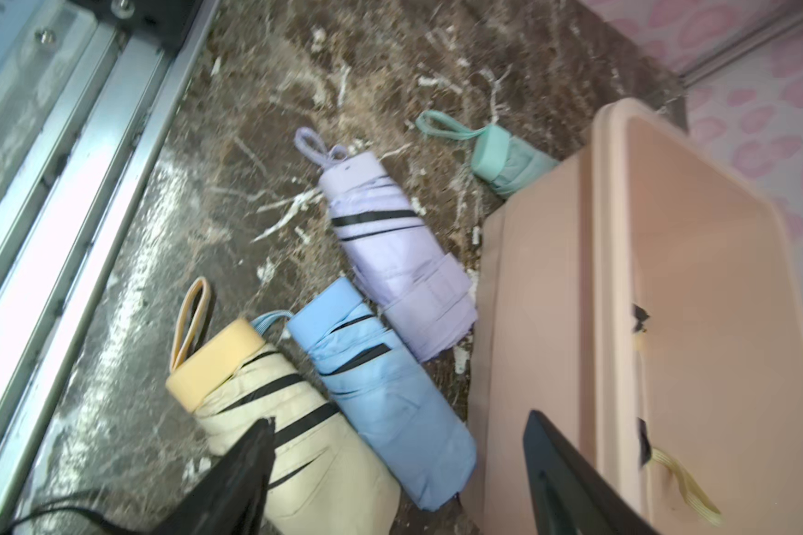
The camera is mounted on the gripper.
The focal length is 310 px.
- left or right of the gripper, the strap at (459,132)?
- right
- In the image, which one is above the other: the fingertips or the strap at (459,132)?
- the strap at (459,132)
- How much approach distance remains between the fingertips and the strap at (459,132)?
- 277 mm
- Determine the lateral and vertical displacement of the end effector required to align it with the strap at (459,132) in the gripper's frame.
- 70 mm right; 55 mm up
